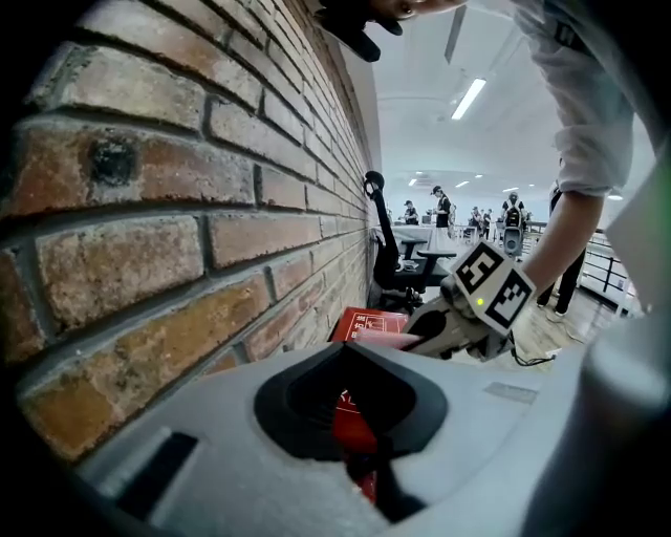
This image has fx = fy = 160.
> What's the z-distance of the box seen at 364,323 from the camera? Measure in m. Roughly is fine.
0.4
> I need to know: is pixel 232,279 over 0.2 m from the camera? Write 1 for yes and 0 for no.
0
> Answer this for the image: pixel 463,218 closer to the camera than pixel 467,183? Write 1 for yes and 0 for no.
0
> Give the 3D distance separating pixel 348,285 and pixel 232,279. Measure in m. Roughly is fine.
0.5
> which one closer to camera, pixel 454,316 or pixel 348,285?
pixel 454,316
